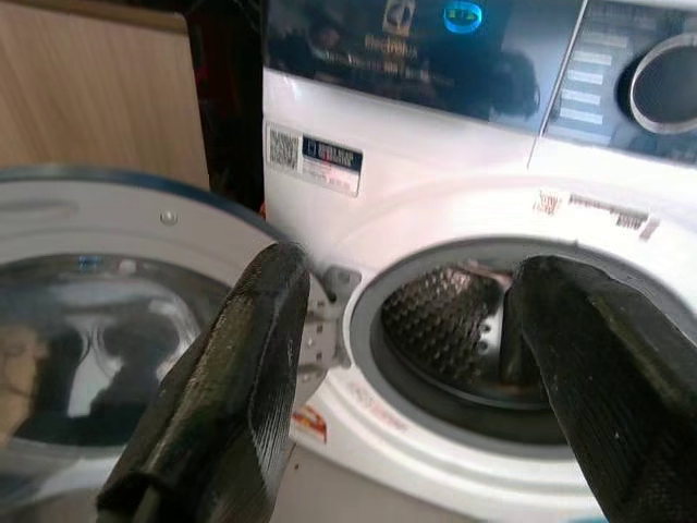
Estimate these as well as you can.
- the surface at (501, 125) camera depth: 30.9 centimetres
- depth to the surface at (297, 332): 8.7 centimetres
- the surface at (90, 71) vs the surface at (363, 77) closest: the surface at (363, 77)
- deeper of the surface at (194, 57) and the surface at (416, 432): the surface at (416, 432)
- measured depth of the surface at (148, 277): 36.1 centimetres
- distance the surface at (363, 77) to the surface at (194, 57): 27.1 centimetres
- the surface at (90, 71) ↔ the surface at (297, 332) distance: 61.6 centimetres
